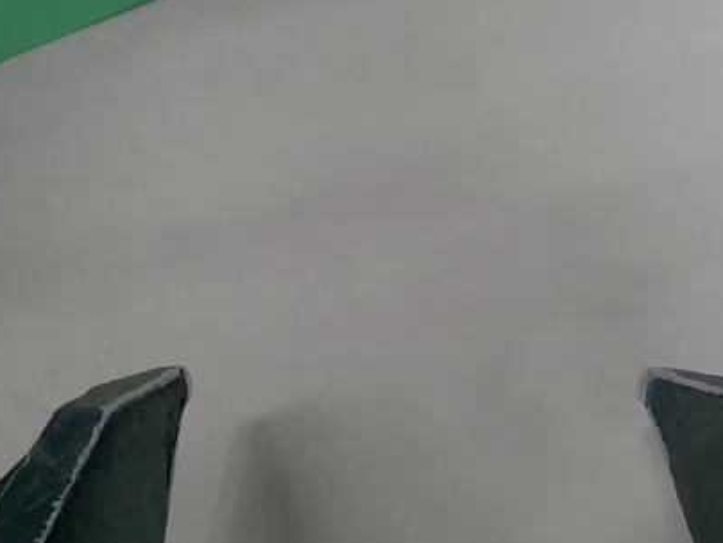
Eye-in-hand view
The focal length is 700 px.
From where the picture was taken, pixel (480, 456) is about 116 mm away.
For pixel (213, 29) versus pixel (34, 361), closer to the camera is pixel (34, 361).
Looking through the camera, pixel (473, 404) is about 120 mm away.
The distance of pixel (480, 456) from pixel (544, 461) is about 11 mm.
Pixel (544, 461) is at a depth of 115 mm.
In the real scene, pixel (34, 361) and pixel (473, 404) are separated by 78 mm, point to point.
